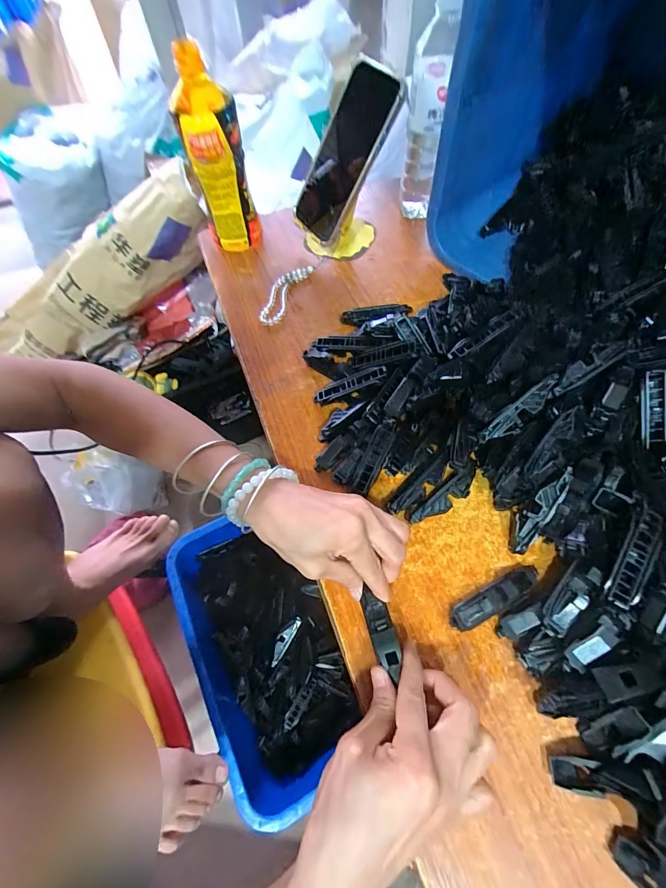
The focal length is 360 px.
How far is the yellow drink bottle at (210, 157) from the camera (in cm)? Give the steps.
Edge pixels: (178, 39), (252, 246)
Actual size ≈ 26.2 cm
Size in pixels = √((252 - 178)² + (246 - 39)²) = 220 px
Distance = focal length × actual size / size in pixels = 360 × 26.2 / 220 = 42.9 cm
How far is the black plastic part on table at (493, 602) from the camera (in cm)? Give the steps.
Edge pixels: (451, 626), (536, 572)
Actual size ≈ 7.8 cm
Size in pixels = √((536 - 451)² + (626 - 572)²) = 101 px
Distance = focal length × actual size / size in pixels = 360 × 7.8 / 101 = 27.8 cm
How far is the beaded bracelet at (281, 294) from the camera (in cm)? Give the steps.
Edge pixels: (303, 267), (264, 325)
Actual size ≈ 8.8 cm
Size in pixels = √((303 - 264)² + (325 - 267)²) = 70 px
Distance = focal length × actual size / size in pixels = 360 × 8.8 / 70 = 45.3 cm
